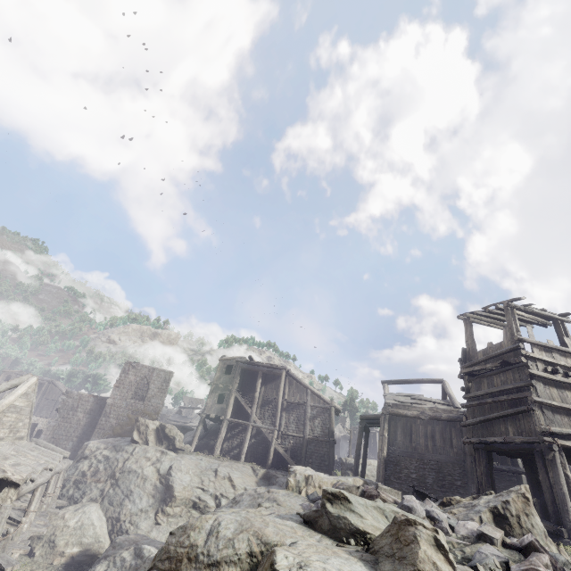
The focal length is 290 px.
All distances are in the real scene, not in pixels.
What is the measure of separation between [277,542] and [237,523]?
932 mm

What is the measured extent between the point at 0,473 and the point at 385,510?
13.2 m

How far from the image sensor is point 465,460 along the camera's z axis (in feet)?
57.9

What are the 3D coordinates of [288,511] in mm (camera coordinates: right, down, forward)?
(70, 5072, 6402)

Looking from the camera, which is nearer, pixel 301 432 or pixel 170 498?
pixel 170 498

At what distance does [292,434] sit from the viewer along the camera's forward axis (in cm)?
2695

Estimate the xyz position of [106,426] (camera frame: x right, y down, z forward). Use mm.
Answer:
(-20442, 16058, 32625)

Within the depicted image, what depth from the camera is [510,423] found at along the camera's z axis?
11078 mm

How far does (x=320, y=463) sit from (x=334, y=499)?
23695mm

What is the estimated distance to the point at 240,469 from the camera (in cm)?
2184

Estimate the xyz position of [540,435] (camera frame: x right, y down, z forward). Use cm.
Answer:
(872, 515, 977)

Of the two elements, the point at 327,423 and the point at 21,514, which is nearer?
the point at 21,514

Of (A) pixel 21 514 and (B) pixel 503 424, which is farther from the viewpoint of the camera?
(A) pixel 21 514

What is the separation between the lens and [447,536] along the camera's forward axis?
17.0 ft

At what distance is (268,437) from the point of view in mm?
25141

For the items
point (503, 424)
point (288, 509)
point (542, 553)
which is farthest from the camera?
point (503, 424)

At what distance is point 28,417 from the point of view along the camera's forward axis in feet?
52.3

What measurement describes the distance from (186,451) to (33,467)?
41.8 feet

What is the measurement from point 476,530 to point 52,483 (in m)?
22.1

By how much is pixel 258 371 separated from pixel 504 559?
25.3 m

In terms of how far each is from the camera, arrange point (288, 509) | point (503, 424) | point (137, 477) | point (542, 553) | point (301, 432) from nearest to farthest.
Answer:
point (542, 553) → point (288, 509) → point (503, 424) → point (137, 477) → point (301, 432)

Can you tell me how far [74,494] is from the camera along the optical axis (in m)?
19.0

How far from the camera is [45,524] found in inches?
582
